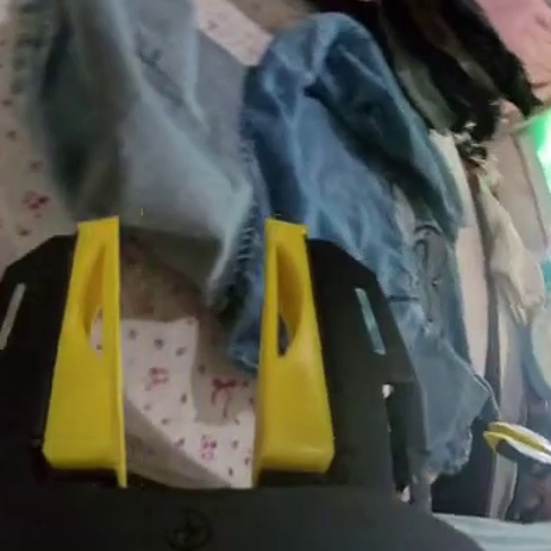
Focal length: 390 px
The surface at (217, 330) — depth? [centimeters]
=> It's 28.6 centimeters away.
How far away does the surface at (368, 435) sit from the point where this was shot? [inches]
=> Depth: 2.9 inches.
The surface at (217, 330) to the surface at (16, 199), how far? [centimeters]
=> Around 16.7 centimeters.
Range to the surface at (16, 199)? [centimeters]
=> Looks like 19.8 centimeters.
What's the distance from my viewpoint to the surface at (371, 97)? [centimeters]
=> The camera is 49.7 centimeters from the surface at (371, 97).
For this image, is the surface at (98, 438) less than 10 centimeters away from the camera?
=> Yes.
